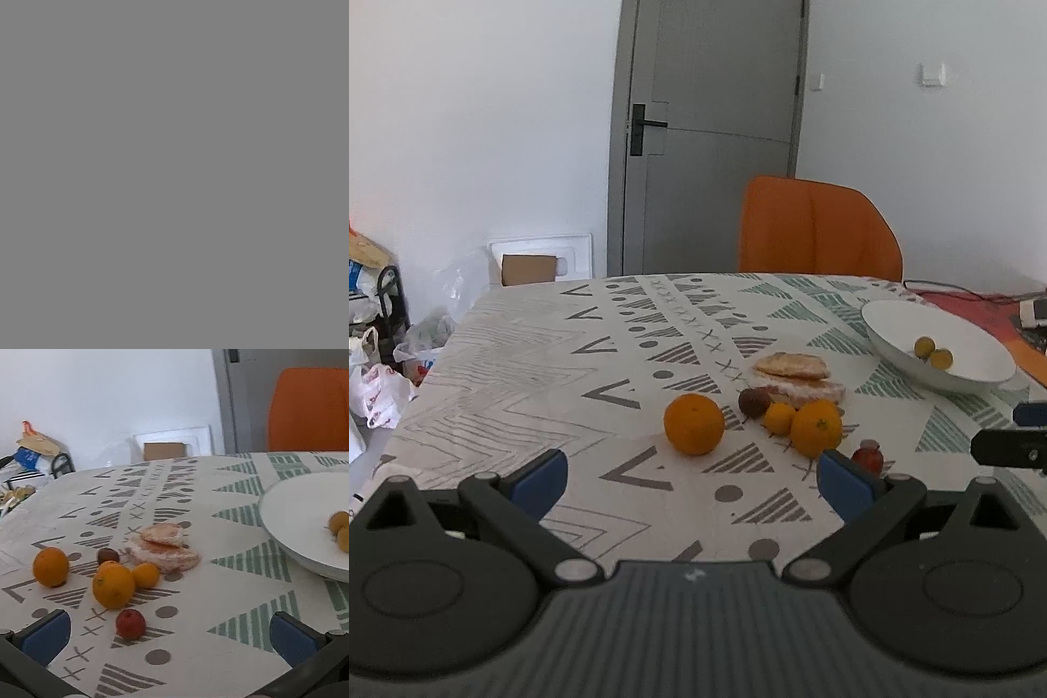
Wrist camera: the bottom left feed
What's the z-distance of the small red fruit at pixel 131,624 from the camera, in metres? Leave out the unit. 0.231
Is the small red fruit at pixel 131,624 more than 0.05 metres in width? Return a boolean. False
